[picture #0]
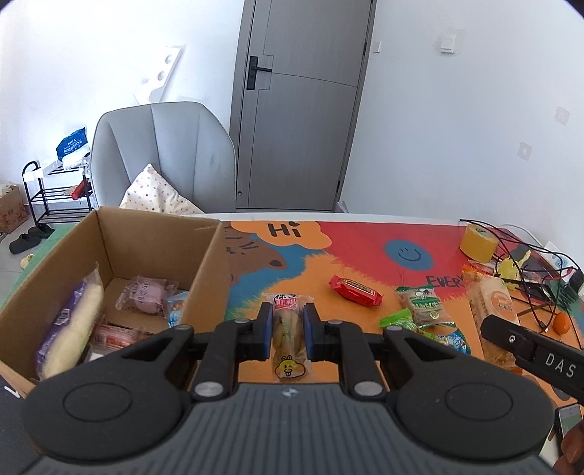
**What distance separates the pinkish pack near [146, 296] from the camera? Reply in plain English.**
Looks like 236 mm.

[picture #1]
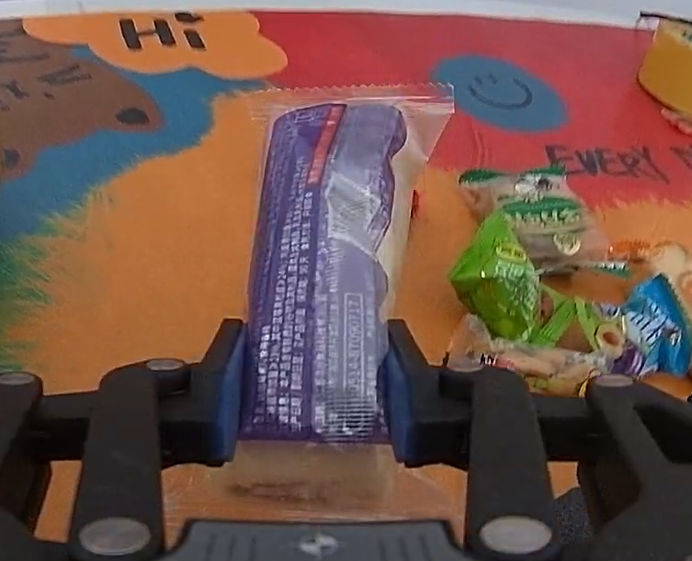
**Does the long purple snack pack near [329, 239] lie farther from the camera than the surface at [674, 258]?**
No.

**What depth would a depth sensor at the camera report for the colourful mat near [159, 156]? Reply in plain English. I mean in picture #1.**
It's 303 mm away.

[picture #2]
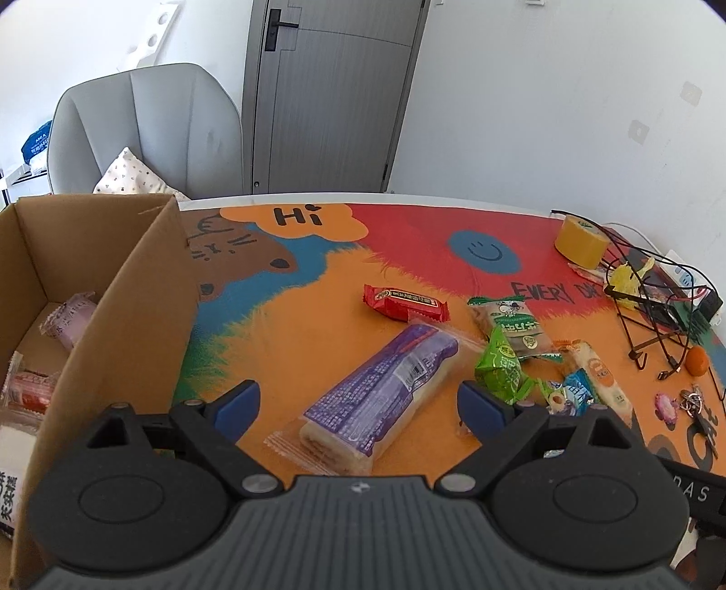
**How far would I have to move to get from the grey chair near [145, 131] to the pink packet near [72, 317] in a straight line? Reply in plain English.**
I get 629 mm.

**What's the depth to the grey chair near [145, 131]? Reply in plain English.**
Depth: 560 mm.

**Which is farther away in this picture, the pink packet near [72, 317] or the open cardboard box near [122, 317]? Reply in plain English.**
That's the pink packet.

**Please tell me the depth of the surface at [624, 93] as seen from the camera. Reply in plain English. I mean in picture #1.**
Approximately 462 mm.

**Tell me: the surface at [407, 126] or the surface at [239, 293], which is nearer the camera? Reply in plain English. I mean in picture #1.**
The surface at [407, 126], by the look of it.

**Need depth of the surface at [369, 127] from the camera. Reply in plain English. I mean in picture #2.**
1633 mm.

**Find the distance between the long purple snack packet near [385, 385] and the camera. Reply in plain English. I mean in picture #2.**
Maybe 173 mm.

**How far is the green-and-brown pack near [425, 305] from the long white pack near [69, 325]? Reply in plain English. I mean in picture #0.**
Just about 372 mm.

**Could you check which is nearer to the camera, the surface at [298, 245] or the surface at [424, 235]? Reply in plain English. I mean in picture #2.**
The surface at [298, 245] is closer to the camera.

